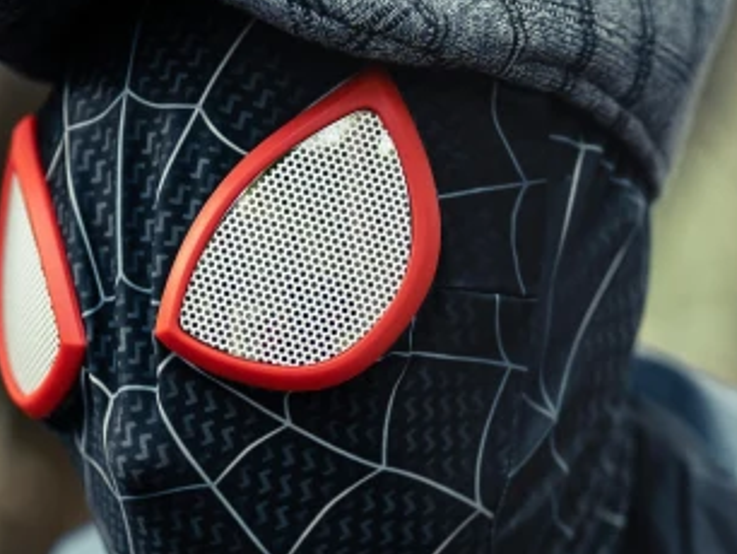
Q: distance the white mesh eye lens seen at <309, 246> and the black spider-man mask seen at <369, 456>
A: Approx. 6.5 centimeters
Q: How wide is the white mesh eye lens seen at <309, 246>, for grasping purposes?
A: Approx. 6.4 centimeters
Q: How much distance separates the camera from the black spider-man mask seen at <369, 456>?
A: Approx. 72.1 centimeters
